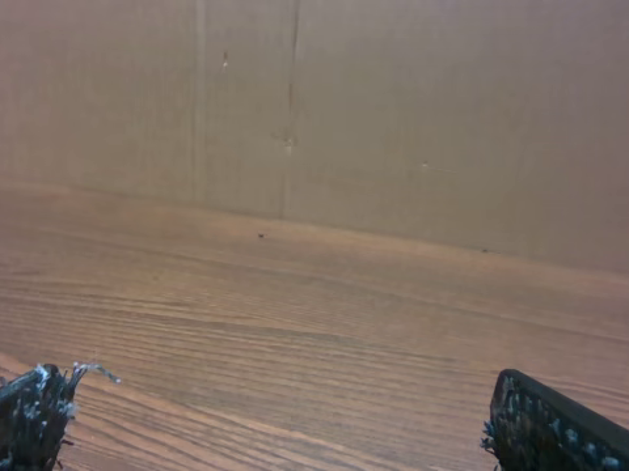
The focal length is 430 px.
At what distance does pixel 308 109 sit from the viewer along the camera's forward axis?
1.942ft

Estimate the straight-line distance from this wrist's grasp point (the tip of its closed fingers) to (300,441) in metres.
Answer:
0.234

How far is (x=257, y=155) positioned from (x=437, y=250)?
292 mm

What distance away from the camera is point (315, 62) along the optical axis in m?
0.567

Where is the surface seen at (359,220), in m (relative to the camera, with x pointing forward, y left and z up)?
(0.637, -0.066, 0.022)

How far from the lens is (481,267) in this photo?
568mm

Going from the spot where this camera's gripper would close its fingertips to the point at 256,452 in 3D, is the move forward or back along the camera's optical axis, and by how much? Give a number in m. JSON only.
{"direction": "forward", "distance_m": 0.194}

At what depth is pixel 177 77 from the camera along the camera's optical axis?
0.611 meters

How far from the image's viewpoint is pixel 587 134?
1.763 feet

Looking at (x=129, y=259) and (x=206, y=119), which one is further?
(x=206, y=119)

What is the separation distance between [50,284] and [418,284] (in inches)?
16.43

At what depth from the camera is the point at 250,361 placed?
368 millimetres

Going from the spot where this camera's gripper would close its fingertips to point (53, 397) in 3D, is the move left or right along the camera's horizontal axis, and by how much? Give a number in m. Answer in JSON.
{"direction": "left", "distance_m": 0.049}

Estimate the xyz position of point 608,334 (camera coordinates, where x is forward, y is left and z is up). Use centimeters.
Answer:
(45.4, -30.2, -10.2)

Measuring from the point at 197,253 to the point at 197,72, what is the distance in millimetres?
267

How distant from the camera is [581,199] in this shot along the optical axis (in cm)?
56.7

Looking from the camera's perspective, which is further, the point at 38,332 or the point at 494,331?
the point at 494,331

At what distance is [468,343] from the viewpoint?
1.380 ft

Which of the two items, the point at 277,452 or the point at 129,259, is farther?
the point at 129,259

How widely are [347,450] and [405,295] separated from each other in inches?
8.81

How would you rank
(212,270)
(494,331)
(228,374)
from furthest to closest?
1. (212,270)
2. (494,331)
3. (228,374)

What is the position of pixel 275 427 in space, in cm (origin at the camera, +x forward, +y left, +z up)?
(31.0, 2.8, -14.0)

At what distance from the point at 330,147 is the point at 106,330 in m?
0.376

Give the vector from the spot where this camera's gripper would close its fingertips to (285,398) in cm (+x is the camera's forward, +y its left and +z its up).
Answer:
(24.0, 1.7, -9.4)

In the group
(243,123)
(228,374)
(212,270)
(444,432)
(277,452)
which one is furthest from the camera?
(243,123)

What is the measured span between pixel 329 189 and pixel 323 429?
14.97 inches

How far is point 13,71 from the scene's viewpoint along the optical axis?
66.0 centimetres
